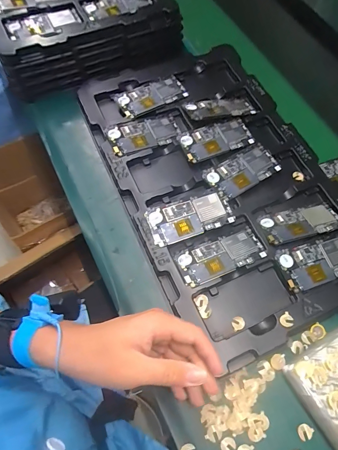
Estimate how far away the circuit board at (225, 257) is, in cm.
44.8
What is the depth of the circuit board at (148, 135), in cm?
53.2
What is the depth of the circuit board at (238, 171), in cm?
50.8
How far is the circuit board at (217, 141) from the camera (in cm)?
53.4
